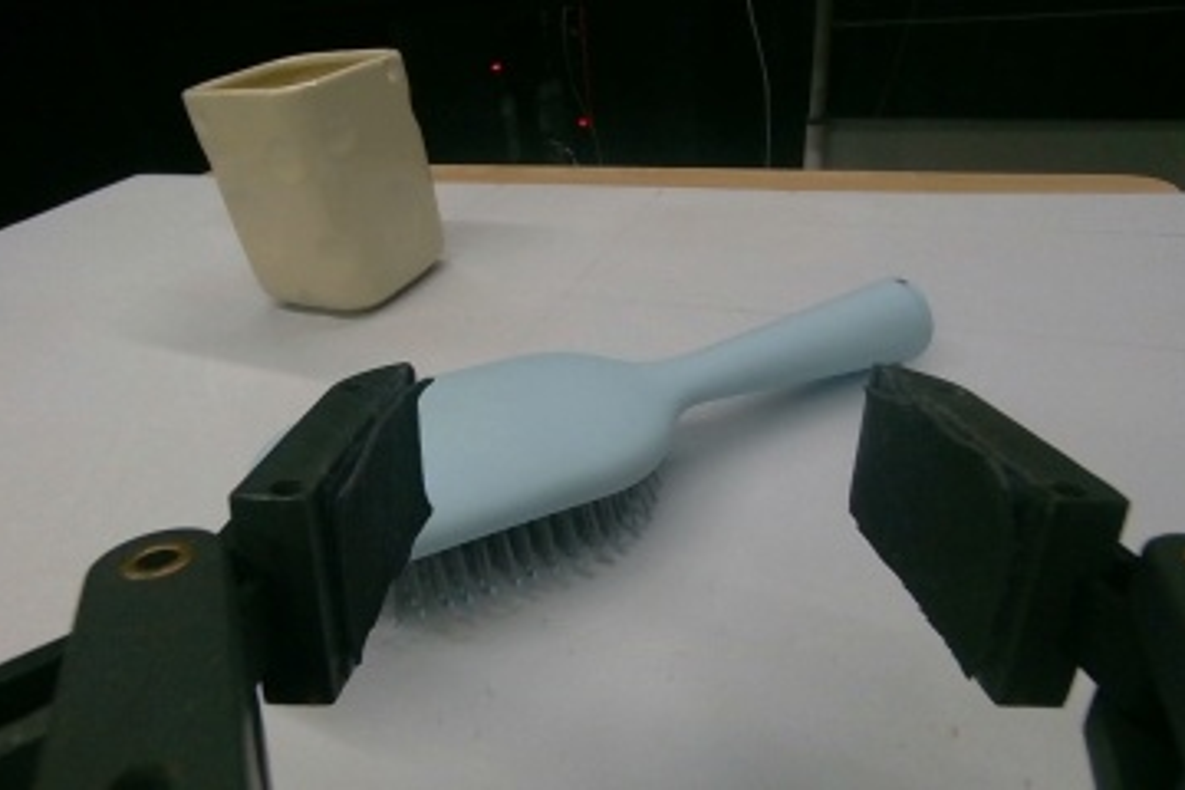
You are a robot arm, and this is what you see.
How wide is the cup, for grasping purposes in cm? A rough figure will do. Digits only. 9
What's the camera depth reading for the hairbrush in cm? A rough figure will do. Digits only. 19
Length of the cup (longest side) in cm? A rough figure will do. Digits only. 13
